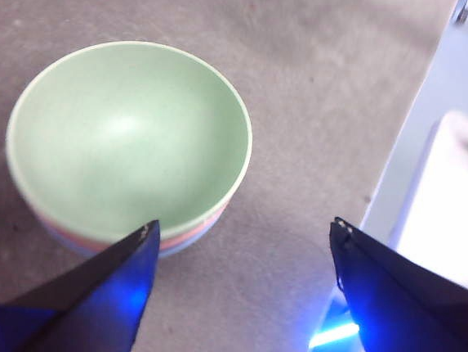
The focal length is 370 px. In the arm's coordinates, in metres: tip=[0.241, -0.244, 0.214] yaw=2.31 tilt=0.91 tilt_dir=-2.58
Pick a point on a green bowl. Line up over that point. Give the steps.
Green bowl: at (128, 134)
Where the gripper would land: (192, 313)
Offset right in the image ≈ -0.068 m
Offset up in the image ≈ 0.139 m
Image right, in the arm's axes = (cos(yaw), sin(yaw)) = (cos(2.31), sin(2.31)) = (-0.674, 0.739)
Image up, in the arm's axes = (-sin(yaw), cos(yaw)) = (-0.739, -0.674)
Move = offset right × image right + offset up × image up = -0.068 × (-0.674, 0.739) + 0.139 × (-0.739, -0.674) = (-0.057, -0.144) m
Goal = tip + move = (0.241, -0.244) + (-0.057, -0.144) = (0.184, -0.388) m
Length of the move = √((-0.057)² + (-0.144)²) = 0.155 m
Lined up already (within 0.02 m)? 0.155 ≥ 0.02, so no
